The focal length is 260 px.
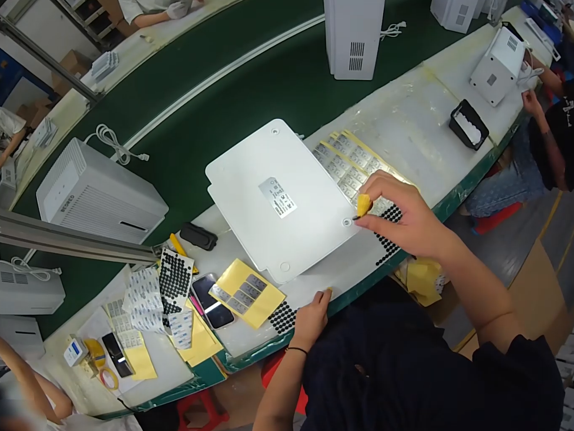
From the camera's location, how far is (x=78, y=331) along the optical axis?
645 millimetres

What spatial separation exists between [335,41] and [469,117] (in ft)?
1.680

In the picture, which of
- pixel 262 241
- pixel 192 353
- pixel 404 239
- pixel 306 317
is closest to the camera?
pixel 404 239

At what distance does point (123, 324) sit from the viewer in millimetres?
644

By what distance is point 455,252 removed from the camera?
26.7 cm

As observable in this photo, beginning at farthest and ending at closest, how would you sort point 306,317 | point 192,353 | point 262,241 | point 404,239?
1. point 192,353
2. point 306,317
3. point 262,241
4. point 404,239

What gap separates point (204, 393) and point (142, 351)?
2.818ft

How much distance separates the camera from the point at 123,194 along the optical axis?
58.4 cm

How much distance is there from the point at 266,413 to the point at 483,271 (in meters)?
0.404

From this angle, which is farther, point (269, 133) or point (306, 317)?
point (306, 317)

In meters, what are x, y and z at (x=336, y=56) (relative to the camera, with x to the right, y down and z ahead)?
(0.165, -0.479, 0.675)

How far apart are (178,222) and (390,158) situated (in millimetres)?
635

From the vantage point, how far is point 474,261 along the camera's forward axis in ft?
0.892

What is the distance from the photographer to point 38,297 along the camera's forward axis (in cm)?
57.9

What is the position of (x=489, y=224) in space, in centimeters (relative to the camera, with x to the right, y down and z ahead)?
(123.7, 6.0, 121.0)

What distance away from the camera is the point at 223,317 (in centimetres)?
62.8

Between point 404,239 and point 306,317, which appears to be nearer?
point 404,239

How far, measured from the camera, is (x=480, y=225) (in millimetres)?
1223

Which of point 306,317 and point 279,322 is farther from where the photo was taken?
point 279,322

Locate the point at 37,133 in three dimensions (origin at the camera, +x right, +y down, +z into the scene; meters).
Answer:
(-1.382, -0.465, 0.881)

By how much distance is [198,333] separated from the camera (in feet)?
2.061

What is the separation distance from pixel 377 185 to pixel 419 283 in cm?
119.9

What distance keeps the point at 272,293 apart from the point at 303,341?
161 mm
